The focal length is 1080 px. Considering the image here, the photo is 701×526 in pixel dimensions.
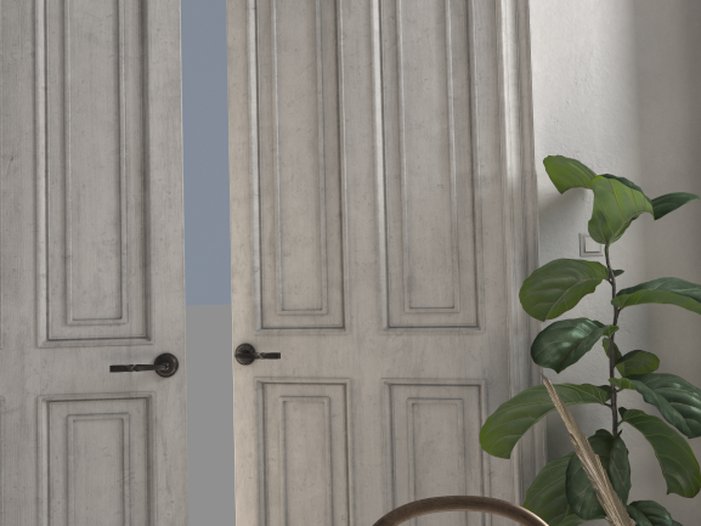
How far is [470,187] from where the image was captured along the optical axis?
3681 mm

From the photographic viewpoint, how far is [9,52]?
11.8ft

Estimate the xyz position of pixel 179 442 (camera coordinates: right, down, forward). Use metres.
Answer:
(-0.56, 0.59, 3.60)

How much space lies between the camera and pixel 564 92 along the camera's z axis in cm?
362

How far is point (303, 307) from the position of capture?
3919 mm

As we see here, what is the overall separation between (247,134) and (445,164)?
2.52 ft

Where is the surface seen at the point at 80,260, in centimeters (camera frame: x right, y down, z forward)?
(-90, -1, 361)

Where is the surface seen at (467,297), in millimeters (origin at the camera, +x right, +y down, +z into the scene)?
(400, 116, 3692)

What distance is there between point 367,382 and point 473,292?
0.49 meters

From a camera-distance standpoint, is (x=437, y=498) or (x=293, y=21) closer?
(x=437, y=498)

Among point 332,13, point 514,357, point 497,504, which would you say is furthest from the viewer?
point 332,13

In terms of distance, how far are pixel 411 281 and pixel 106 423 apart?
1.13 meters

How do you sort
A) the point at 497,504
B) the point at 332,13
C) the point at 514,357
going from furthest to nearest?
the point at 332,13 → the point at 514,357 → the point at 497,504

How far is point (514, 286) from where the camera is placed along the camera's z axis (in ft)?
11.8

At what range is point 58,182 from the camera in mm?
3610

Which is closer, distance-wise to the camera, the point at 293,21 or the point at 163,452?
the point at 163,452

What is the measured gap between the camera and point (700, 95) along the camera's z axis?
363 centimetres

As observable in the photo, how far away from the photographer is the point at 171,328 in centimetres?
360

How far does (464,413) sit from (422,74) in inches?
46.5

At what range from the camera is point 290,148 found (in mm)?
3935

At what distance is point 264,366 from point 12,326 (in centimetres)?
89

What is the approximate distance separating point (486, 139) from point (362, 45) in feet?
1.88
